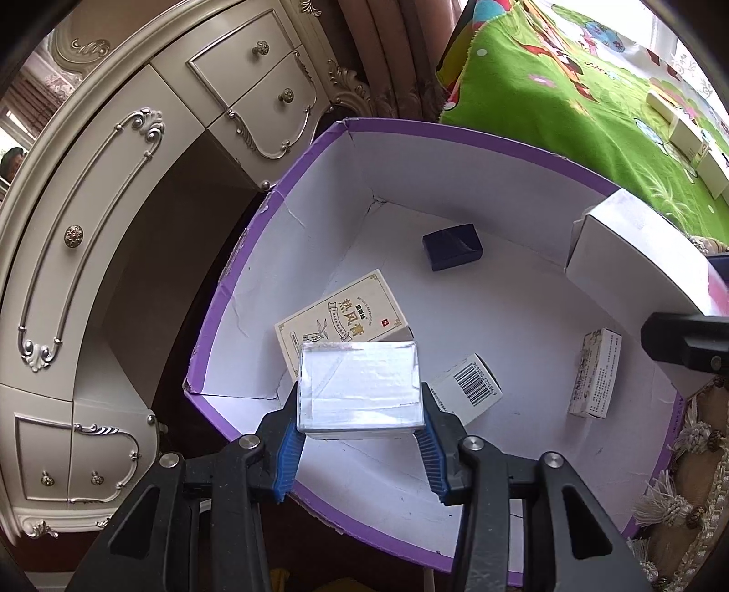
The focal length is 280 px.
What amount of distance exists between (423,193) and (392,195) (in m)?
0.036

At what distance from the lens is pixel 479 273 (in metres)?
0.238

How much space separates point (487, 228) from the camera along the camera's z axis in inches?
9.59

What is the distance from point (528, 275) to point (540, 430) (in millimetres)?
139

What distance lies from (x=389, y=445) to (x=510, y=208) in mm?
224

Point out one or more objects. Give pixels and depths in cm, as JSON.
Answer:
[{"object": "purple storage box", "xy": [478, 140], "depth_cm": 15.6}, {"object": "barcode box", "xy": [469, 385], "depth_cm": 17.9}, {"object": "dark blue box", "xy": [451, 245], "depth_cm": 23.0}, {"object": "small silver-white box", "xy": [357, 387], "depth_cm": 9.3}, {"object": "narrow white carton", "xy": [595, 373], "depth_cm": 15.9}]

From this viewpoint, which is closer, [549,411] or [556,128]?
[556,128]

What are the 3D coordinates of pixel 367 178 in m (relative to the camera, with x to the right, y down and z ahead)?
(0.008, -0.132, 0.251)

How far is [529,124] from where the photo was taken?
0.141 m

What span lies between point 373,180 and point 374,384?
222 mm

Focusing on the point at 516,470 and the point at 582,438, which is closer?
the point at 516,470

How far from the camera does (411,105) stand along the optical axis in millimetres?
535

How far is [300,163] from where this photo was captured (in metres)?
0.186

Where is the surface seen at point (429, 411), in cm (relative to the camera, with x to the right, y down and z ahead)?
(2.4, 3.4, 9.1)

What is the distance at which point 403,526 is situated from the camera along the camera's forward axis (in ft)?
0.410

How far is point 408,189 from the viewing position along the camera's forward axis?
0.248 meters

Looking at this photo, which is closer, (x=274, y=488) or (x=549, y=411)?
(x=274, y=488)

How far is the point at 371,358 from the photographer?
0.323ft
